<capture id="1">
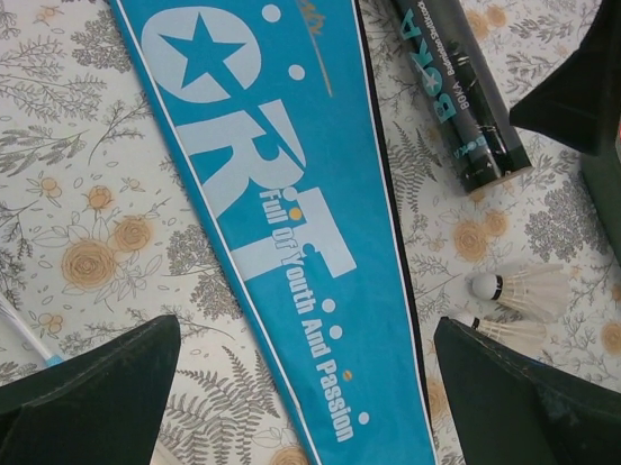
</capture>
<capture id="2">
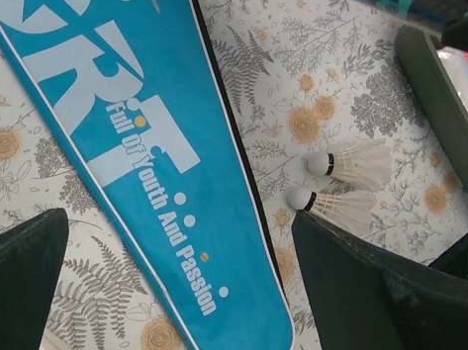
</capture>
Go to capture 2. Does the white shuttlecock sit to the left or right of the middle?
right
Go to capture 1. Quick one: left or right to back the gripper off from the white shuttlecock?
left
